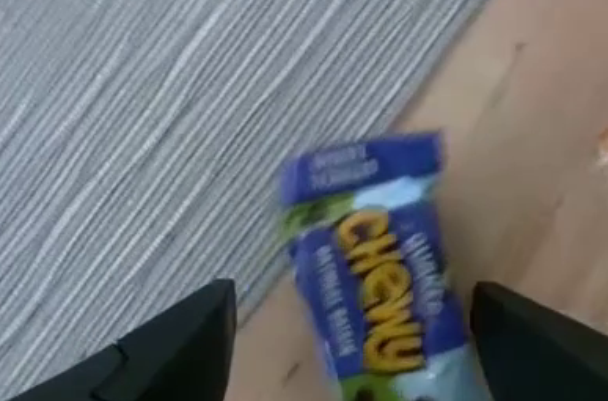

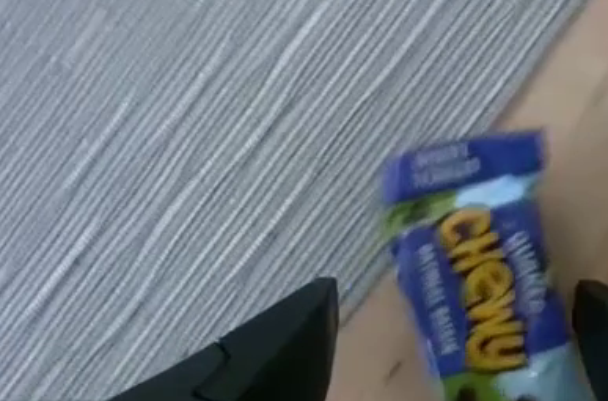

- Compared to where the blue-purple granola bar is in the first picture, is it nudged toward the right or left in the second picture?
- right
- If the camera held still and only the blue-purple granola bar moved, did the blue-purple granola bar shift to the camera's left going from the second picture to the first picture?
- yes
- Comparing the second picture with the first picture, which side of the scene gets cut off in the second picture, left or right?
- right
